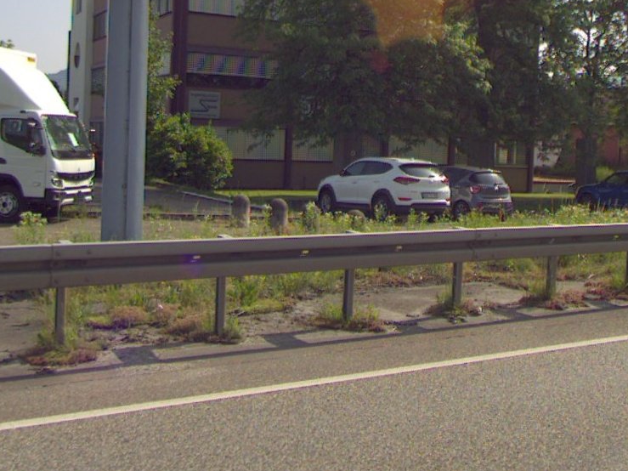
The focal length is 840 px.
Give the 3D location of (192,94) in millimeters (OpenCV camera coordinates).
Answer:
(-5228, -5809, 35446)

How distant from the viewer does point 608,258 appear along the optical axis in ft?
38.3

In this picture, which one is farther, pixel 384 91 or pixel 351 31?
pixel 384 91

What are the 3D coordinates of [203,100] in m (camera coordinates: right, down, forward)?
(-4.78, -5.60, 35.71)

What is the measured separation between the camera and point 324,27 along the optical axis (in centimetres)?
2882

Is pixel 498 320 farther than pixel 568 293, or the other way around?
pixel 568 293

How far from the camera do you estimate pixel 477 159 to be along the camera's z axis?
32517mm

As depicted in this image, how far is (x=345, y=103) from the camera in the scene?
2569 centimetres

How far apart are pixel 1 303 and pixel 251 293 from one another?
2.40 metres

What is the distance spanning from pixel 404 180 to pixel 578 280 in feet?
37.6

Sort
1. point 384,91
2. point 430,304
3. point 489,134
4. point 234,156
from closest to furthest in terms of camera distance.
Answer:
point 430,304
point 384,91
point 489,134
point 234,156

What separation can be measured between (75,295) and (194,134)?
83.5 feet

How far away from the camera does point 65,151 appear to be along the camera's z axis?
16614 mm

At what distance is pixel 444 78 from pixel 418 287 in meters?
18.1

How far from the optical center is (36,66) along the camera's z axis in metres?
17.5

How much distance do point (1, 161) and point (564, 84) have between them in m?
19.2

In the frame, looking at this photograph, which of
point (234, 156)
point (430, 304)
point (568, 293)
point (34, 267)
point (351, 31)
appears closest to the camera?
point (34, 267)

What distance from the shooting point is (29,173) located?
53.1 feet

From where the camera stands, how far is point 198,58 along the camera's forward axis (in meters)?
43.7

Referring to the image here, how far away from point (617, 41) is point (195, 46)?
67.0 feet

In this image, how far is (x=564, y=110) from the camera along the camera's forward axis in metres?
30.6

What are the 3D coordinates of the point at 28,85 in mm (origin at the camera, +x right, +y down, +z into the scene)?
(-5762, -2899, 16463)

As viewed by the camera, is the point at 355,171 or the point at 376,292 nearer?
the point at 376,292
